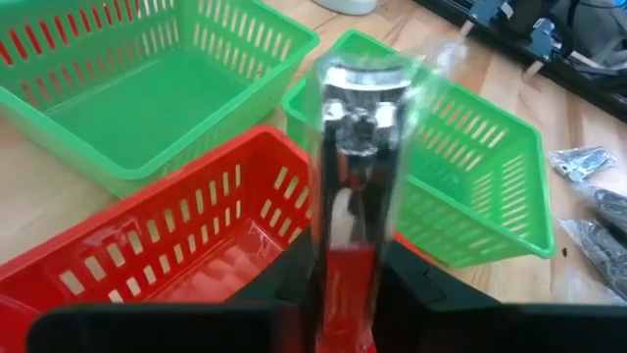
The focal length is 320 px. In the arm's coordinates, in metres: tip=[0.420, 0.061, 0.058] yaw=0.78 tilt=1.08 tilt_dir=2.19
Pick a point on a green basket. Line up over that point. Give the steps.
Green basket: at (475, 219)
Spot straight below the gripper: (298, 300)
Error right in the picture ≈ 0.081 m
Error up in the picture ≈ 0.034 m
Picture right, in the arm's axes = (cos(yaw), sin(yaw)) = (cos(0.78), sin(0.78)) = (0.711, 0.703)
Picture up, in the arm's axes = (-sin(yaw), cos(yaw)) = (-0.703, 0.711)
Move = error right × picture right + error up × picture up = 0.081 × (0.711, 0.703) + 0.034 × (-0.703, 0.711) = (0.034, 0.081) m
New position = tip + move = (0.420, 0.061) + (0.034, 0.081) = (0.454, 0.142) m
Distance to move = √(0.034² + 0.081²) = 0.088 m
Lined up to begin with (within 0.02 m)? 0.088 ≥ 0.02, so no
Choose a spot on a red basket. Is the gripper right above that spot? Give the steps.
Red basket: at (181, 243)
Spot straight below the gripper: (298, 300)
Error right in the picture ≈ -0.058 m
Error up in the picture ≈ 0.011 m
Picture right, in the arm's axes = (cos(yaw), sin(yaw)) = (cos(0.78), sin(0.78)) = (0.711, 0.703)
Picture up, in the arm's axes = (-sin(yaw), cos(yaw)) = (-0.703, 0.711)
Move = error right × picture right + error up × picture up = -0.058 × (0.711, 0.703) + 0.011 × (-0.703, 0.711) = (-0.049, -0.033) m
New position = tip + move = (0.420, 0.061) + (-0.049, -0.033) = (0.371, 0.028) m
Distance to move = √((-0.049)² + (-0.033)²) = 0.059 m
Lined up (within 0.02 m)? 0.059 ≥ 0.02, so no
